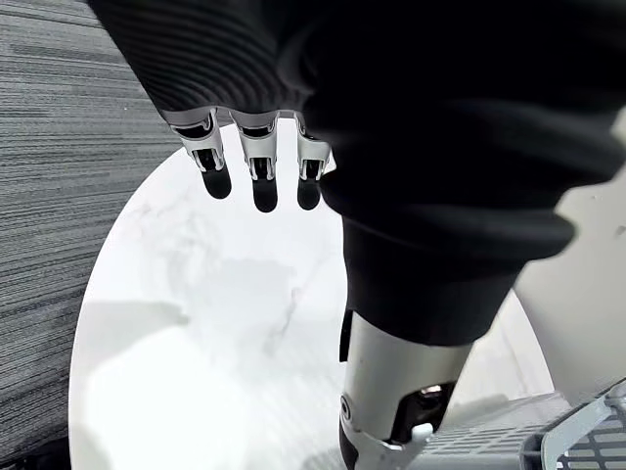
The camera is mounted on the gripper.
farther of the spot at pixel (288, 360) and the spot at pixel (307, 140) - The spot at pixel (288, 360)
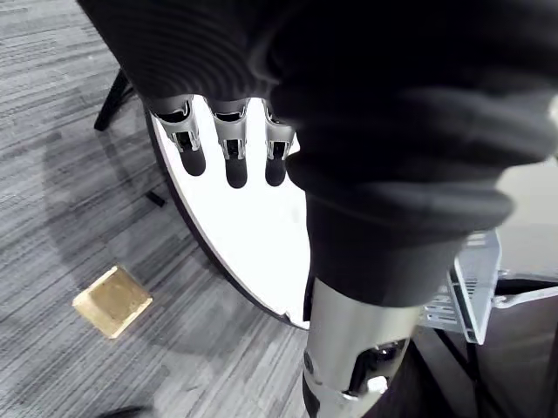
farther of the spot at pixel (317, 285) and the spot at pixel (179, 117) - The spot at pixel (179, 117)
